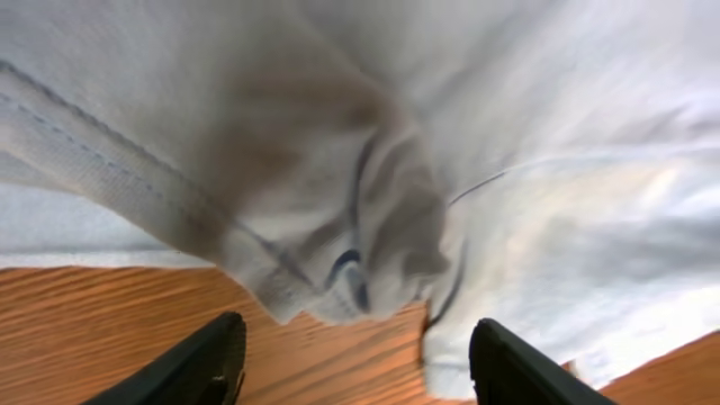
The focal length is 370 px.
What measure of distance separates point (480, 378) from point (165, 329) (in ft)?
0.41

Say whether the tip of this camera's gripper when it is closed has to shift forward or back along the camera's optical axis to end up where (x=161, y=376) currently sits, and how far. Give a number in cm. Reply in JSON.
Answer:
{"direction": "back", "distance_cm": 3.5}

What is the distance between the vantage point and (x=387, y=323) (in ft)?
0.52

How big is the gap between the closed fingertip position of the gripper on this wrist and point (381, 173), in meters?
0.05

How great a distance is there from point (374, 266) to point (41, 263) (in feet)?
0.39

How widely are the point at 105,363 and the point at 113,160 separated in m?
0.10

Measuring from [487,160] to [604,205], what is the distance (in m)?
0.06

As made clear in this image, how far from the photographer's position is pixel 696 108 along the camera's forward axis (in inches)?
5.16

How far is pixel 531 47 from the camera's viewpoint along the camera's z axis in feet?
0.38

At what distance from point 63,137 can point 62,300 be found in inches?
2.66

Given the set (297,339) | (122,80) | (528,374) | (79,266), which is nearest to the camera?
(528,374)

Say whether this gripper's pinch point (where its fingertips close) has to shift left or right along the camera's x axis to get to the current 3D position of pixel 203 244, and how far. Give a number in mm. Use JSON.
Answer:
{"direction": "left", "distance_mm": 55}

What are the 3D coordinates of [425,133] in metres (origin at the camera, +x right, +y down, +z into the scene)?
(0.022, -0.024, 0.125)

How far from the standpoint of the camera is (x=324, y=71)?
114mm

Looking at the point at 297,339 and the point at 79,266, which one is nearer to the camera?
the point at 79,266

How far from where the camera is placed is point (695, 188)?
14.5 centimetres

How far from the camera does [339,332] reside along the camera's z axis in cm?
15.9

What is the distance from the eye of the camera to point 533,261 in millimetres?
149

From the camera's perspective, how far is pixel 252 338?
0.15 meters

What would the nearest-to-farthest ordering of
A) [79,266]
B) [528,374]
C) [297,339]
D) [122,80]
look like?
[528,374] → [122,80] → [79,266] → [297,339]

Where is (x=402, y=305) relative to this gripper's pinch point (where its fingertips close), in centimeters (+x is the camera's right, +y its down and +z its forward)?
(1.8, 0.9, 5.8)

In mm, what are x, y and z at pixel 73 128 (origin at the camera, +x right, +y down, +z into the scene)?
(-89, -23, 111)

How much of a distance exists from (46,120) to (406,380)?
174 mm

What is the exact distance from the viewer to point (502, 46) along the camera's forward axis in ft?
0.38

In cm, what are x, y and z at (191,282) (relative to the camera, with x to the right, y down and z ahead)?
(-6.6, 3.1, 14.1)

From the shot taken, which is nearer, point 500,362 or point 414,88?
point 500,362
